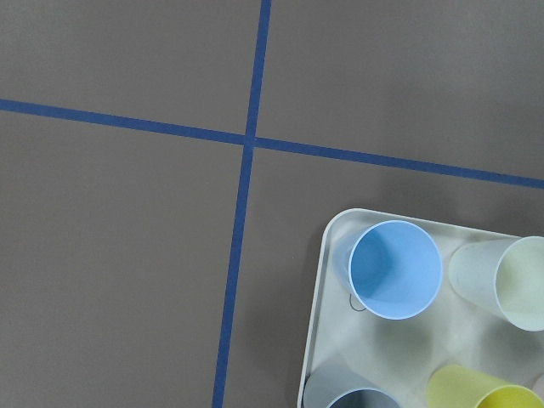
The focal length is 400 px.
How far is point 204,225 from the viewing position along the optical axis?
0.371 m

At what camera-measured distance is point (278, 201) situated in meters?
0.381

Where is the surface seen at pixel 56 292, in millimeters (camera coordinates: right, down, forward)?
(-191, 77, 349)

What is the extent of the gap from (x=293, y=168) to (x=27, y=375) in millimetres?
301

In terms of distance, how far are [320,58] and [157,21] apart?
16.1cm

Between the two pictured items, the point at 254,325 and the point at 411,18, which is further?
the point at 411,18

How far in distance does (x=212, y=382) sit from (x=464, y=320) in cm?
25.6

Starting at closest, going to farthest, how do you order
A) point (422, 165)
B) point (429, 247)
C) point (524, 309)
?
point (429, 247)
point (524, 309)
point (422, 165)

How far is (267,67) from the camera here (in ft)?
1.268

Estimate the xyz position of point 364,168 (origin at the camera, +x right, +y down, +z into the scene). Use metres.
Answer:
(0.092, -0.038, 0.395)

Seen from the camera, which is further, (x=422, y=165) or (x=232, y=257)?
(x=422, y=165)

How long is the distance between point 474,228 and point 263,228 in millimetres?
220

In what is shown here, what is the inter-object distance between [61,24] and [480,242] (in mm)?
441

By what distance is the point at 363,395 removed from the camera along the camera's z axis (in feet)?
1.179

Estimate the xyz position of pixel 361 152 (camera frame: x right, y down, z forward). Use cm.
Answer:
(8.9, -5.4, 39.6)

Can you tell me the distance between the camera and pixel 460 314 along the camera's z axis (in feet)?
1.306

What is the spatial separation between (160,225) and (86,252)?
0.069 meters

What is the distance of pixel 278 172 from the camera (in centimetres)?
38.3

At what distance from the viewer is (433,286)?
1.017 feet

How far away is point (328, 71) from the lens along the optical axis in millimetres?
395

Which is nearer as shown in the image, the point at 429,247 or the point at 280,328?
the point at 429,247

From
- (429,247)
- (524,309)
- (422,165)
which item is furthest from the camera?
(422,165)

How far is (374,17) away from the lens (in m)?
0.405
